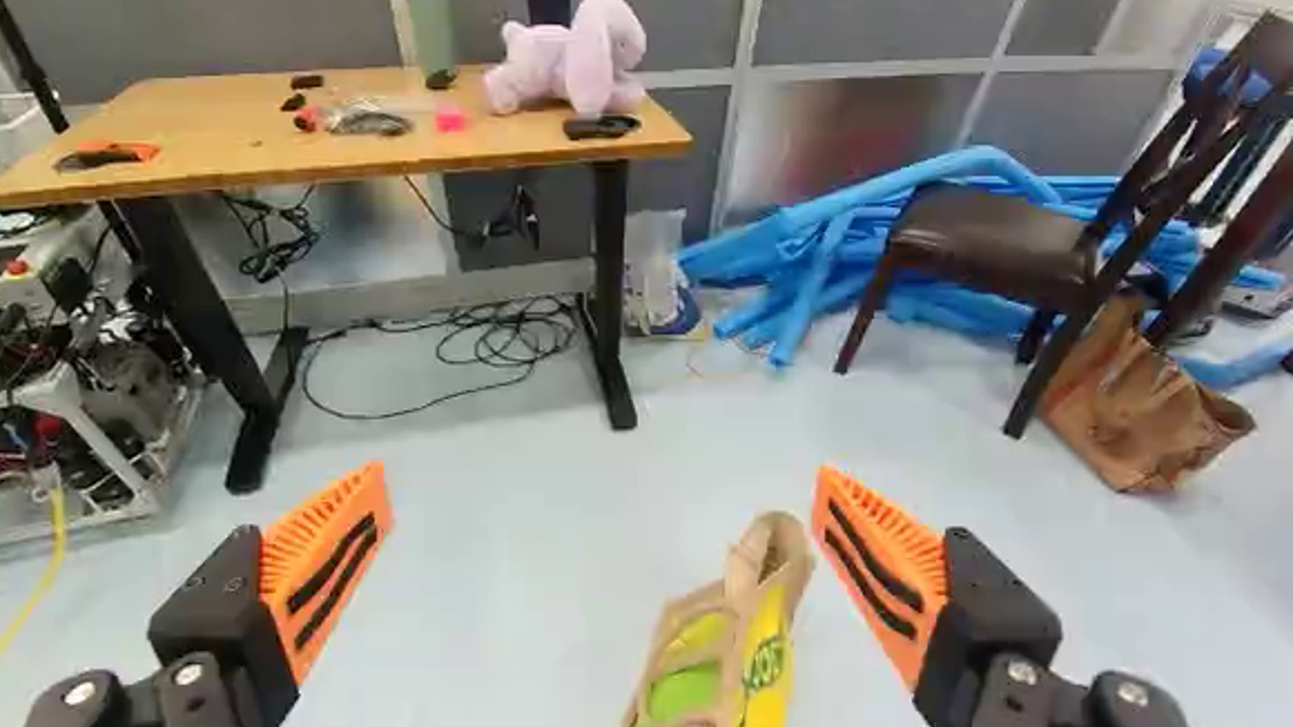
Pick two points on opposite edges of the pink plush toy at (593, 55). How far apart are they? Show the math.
Physical size: about 23.5 cm
Edge pixels: (504, 55), (643, 55)
Apparent size = 643 - 504 = 139 px
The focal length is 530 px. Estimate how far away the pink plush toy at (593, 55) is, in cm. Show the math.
Depth = focal length * physical size / apparent size = 530 * 23.5 / 139 = 89.6 cm
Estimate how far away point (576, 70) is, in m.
0.85
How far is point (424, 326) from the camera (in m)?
1.64
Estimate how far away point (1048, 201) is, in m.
1.68
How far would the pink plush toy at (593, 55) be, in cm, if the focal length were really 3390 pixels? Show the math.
Depth = focal length * physical size / apparent size = 3390 * 23.5 / 139 = 573.1 cm
